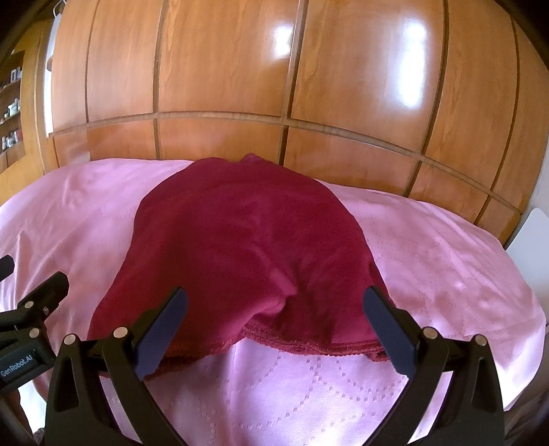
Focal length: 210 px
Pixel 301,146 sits 53 centimetres from the camera.
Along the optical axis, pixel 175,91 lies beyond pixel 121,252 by 21 centimetres.
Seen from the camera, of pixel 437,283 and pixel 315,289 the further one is pixel 437,283.
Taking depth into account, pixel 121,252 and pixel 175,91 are 47 centimetres apart.
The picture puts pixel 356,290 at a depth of 19 centimetres.
